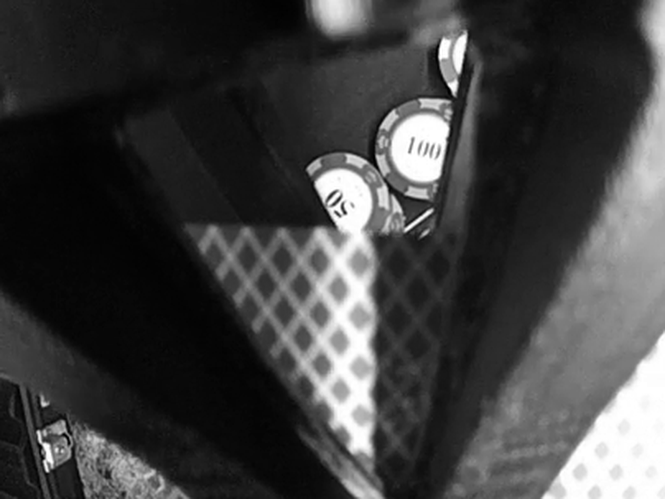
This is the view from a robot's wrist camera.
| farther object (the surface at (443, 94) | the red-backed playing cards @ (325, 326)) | The surface at (443, 94). |
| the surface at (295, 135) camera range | 0.246 meters. |
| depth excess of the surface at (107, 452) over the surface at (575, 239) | 0.282 meters. |
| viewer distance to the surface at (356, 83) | 0.234 meters. |
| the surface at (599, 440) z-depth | 0.050 meters. |
